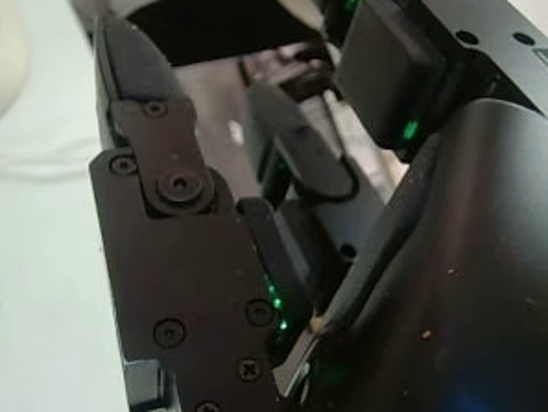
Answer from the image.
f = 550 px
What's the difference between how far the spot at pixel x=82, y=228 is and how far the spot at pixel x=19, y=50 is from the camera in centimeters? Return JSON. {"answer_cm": 26.2}
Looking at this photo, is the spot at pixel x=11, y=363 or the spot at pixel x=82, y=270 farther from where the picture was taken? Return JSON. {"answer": "spot at pixel x=82, y=270"}
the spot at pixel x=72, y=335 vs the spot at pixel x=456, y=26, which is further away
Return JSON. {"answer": "spot at pixel x=72, y=335"}
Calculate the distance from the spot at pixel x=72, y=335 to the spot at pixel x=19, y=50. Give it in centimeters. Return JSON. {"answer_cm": 25.8}
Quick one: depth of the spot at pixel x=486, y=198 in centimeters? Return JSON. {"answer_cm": 6.6}
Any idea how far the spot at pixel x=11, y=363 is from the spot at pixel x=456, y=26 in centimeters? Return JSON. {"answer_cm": 33.2}
